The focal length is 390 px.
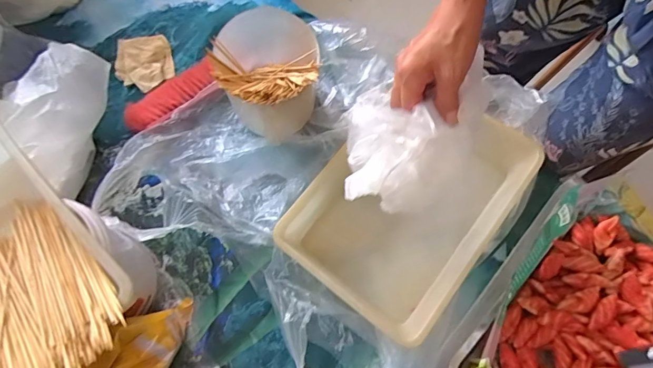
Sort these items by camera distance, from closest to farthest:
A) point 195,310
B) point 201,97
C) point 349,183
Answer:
point 349,183 < point 195,310 < point 201,97

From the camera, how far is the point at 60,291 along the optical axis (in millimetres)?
414

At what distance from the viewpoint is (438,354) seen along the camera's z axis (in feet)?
1.947

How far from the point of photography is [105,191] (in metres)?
0.673

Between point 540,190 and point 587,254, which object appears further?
point 540,190

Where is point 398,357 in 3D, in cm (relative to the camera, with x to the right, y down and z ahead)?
(10.3, 24.9, 56.4)

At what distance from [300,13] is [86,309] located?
0.700 metres

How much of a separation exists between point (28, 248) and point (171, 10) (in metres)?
0.613

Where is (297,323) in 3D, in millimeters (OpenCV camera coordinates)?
(-42, 205, 575)

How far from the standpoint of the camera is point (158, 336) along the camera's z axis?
0.559 m

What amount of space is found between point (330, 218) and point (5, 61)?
2.203 ft

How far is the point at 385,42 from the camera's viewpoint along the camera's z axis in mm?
713

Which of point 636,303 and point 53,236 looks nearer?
point 53,236

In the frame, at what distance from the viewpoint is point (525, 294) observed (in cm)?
58.7

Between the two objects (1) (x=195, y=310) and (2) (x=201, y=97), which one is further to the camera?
(2) (x=201, y=97)

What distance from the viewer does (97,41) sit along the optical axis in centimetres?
85.3

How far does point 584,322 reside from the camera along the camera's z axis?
56.0 cm

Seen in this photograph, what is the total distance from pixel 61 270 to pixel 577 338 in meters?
0.670

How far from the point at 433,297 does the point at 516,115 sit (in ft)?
1.124

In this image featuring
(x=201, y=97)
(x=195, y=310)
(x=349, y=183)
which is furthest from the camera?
(x=201, y=97)

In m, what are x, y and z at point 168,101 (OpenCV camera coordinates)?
(-0.301, -0.157, 0.748)

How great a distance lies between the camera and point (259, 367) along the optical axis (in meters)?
0.616

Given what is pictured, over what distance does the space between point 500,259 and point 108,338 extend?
0.562m
